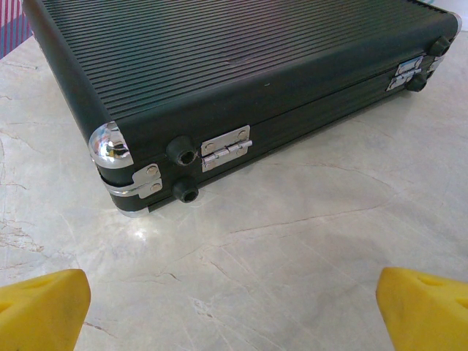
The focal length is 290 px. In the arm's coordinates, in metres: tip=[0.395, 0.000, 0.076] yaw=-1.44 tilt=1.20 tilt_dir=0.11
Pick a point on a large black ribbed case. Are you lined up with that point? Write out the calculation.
Large black ribbed case: pixel (241, 66)
Going straight down, the gripper lands at: (223, 334)
Offset right in the picture ≈ 0.005 m
Offset up in the picture ≈ 0.121 m
Picture right, in the arm's axes = (cos(yaw), sin(yaw)) = (cos(-1.44), sin(-1.44)) = (0.130, -0.991)
Picture up, in the arm's axes = (-sin(yaw), cos(yaw)) = (0.991, 0.130)
Move = offset right × picture right + offset up × picture up = 0.005 × (0.130, -0.991) + 0.121 × (0.991, 0.130) = (0.121, 0.011) m
New position = tip + move = (0.395, 0.000) + (0.121, 0.011) = (0.516, 0.011) m
Length of the move = √(0.121² + 0.011²) = 0.121 m
Lined up (within 0.02 m)? 0.121 ≥ 0.02, so no
